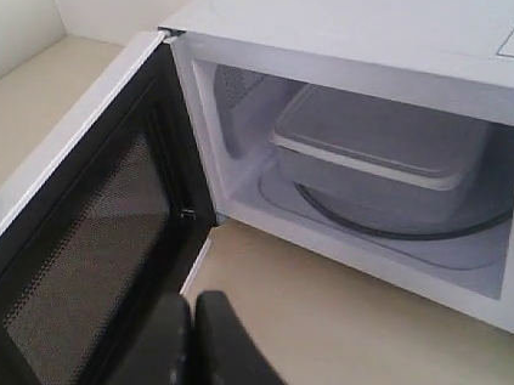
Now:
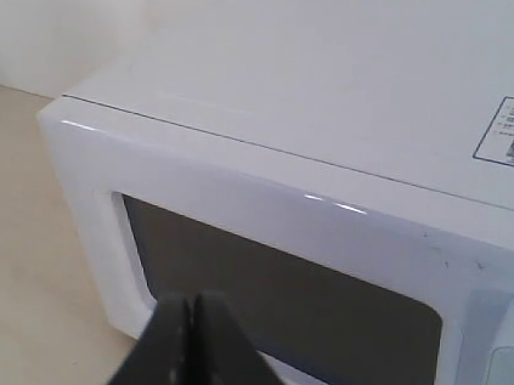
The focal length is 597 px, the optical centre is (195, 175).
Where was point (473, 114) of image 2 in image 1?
[500, 23]
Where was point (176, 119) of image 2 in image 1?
[253, 39]
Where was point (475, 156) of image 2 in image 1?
[498, 53]
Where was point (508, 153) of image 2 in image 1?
out of view
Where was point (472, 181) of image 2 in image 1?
[493, 71]
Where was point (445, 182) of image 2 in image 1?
[472, 73]
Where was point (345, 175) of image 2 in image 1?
[392, 72]
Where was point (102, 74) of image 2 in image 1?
[188, 9]
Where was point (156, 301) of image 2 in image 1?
[232, 202]
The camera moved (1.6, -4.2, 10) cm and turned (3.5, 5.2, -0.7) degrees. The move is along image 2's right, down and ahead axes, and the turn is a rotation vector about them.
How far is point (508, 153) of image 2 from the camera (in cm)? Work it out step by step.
Same point in image 1: out of view, so can't triangulate
Depth by eye ≈ 31.2 cm
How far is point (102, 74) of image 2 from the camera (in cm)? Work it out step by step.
Same point in image 1: (188, 9)
Lens distortion: small
Without the rotation = (188, 9) rotated by (-3.5, -5.2, 0.7) degrees = (136, 47)
Parallax in x = 136 − 102 = 34 px
Pixels from centre = 136 − 195 = -59 px
Depth = (focal length × move right − pixels from centre × move ahead) ÷ parallax = (597 × 1.6 − (-59) × 10) ÷ 34 = (955.2 − (-590)) ÷ 34 = 1545.2 ÷ 34 = 45.4 cm
